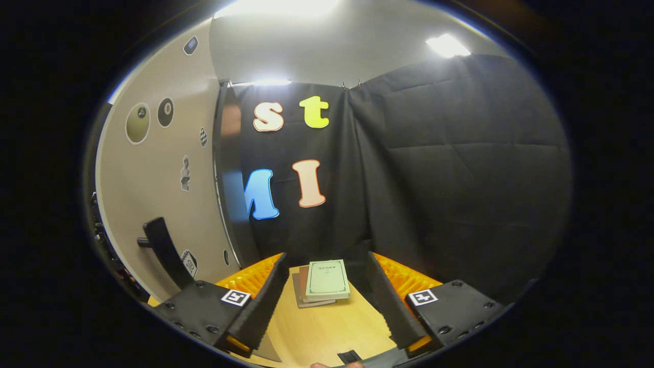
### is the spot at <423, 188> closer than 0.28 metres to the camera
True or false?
False

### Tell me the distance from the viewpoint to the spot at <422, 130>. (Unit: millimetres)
615 millimetres from the camera.

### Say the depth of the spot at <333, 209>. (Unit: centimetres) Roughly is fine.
Its depth is about 99 centimetres.

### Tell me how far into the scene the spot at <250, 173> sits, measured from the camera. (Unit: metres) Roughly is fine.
It's roughly 0.80 metres from the lens.

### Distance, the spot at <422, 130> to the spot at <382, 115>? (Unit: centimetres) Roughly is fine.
Roughly 27 centimetres.

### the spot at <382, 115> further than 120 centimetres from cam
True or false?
False

